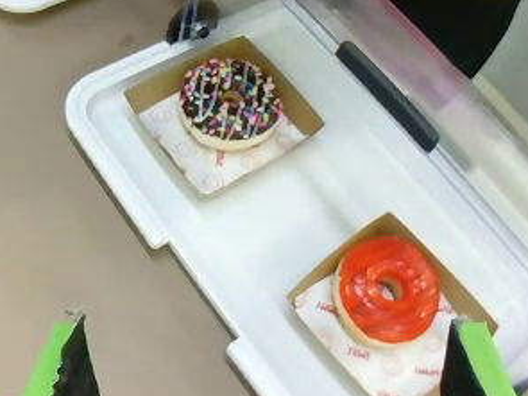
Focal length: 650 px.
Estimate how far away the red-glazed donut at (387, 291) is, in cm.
54.7
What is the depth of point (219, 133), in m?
0.573
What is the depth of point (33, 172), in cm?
55.8
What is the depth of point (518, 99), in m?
2.046
